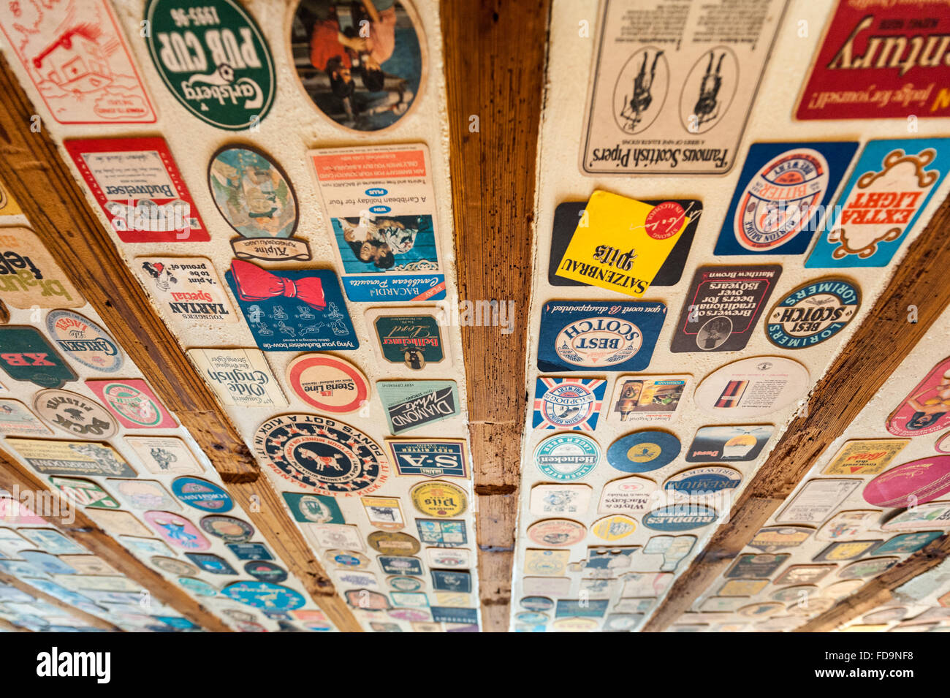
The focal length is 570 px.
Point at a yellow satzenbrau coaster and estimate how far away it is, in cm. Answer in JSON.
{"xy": [621, 242], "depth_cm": 39.8}
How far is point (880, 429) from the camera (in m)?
0.558
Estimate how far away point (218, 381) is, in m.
0.530
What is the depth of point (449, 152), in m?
0.359
